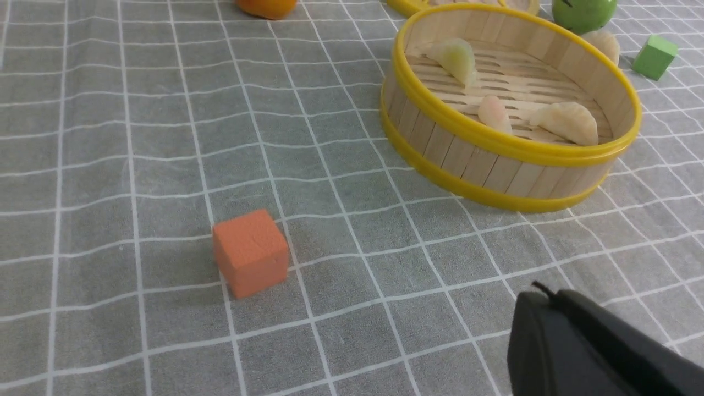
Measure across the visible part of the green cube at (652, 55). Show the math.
Physical size ≈ 4.0 cm
Endpoints: (641, 48), (667, 66)
Size in the image = √((667 - 641)² + (66 - 48)²) = 32 px
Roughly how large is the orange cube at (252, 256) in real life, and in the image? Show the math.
Physical size ≈ 5.0 cm
Endpoints: (236, 218), (266, 287)
Size in the image = √((266 - 236)² + (287 - 218)²) = 75 px
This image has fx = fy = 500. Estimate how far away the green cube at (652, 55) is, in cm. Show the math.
Depth = focal length × physical size / size in the image = 500 × 4.0 / 32 = 62.5 cm
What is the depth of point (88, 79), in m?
0.424
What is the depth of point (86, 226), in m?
0.333
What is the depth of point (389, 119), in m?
0.438
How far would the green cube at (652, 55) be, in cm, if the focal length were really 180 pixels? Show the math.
Depth = focal length × physical size / size in the image = 180 × 4.0 / 32 = 22.5 cm
